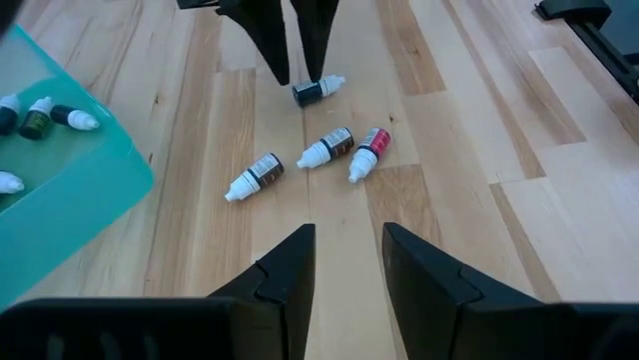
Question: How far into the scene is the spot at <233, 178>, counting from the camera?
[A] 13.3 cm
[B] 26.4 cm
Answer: B

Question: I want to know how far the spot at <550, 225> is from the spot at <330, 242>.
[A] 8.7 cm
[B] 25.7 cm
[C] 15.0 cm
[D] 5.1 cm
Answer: C

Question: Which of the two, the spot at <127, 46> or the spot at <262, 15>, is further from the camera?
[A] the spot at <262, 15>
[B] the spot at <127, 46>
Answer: B

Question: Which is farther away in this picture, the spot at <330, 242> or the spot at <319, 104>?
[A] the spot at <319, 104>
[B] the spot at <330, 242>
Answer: A

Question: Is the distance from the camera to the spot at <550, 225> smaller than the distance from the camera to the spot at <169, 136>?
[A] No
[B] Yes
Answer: B

